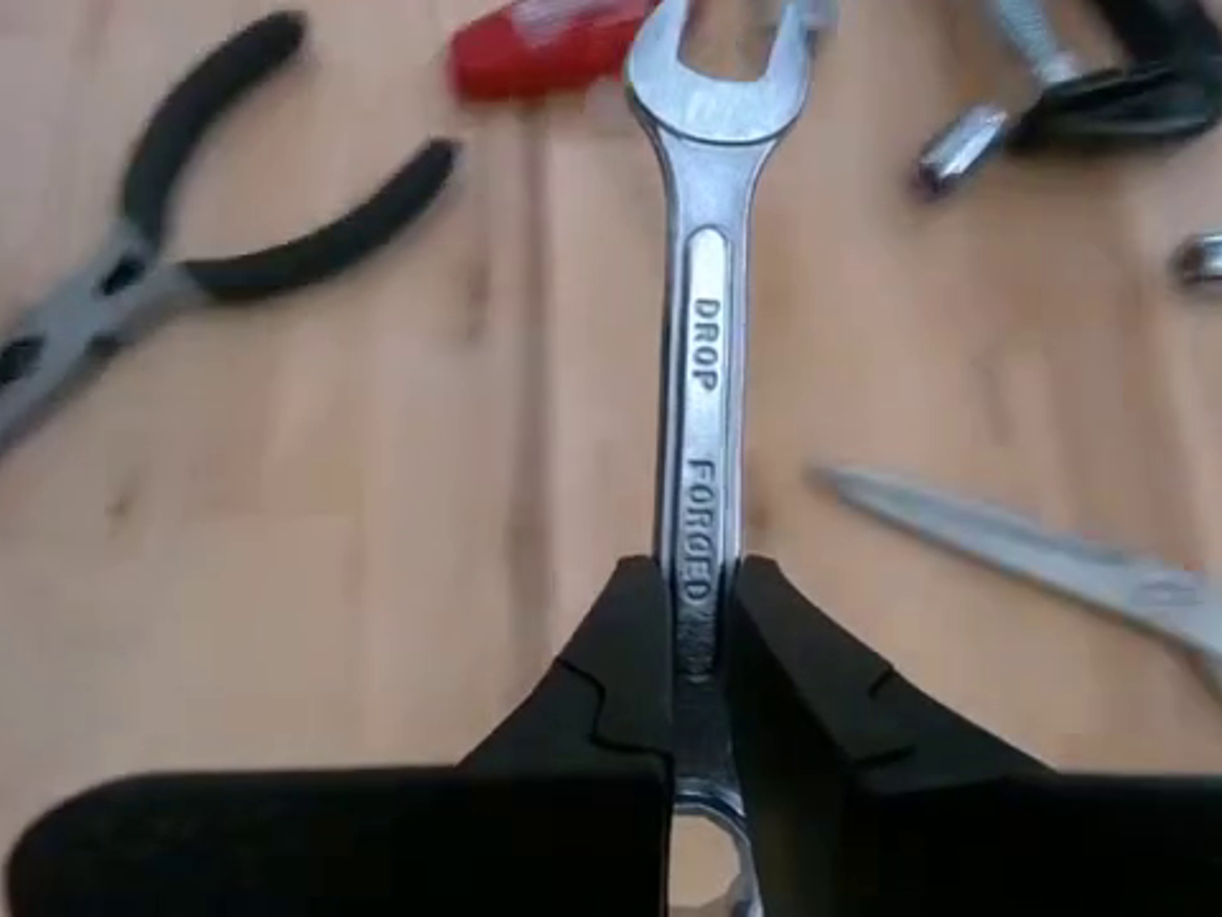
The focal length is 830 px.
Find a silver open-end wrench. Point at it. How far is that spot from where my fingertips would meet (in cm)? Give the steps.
Where the fingertips would meet: at (717, 610), depth ≈ 11.0 cm
Silver open-end wrench: at (716, 123), depth ≈ 11.4 cm
Forward = object depth − fingertip depth = 11.4 − 11.0 = 0.4 cm
Right of the fingertips ≈ 0.0 cm
Down from the fingertips ≈ -6.7 cm
Distance = √(forward² + right² + down²) = √(0.4² + 0.0² + (-6.7)²) = 6.7 cm
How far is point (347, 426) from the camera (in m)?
0.20
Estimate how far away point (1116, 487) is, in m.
0.22
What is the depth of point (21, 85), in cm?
22.4
